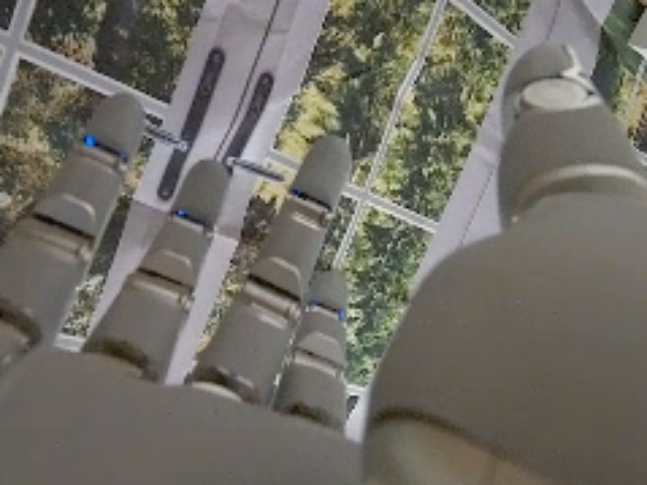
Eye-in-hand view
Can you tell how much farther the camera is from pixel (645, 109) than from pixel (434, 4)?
Approx. 27.5cm
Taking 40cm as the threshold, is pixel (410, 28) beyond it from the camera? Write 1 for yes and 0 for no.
1
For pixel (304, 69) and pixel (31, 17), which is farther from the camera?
Pixel (304, 69)
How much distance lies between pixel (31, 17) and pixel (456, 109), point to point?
Approx. 40.9cm
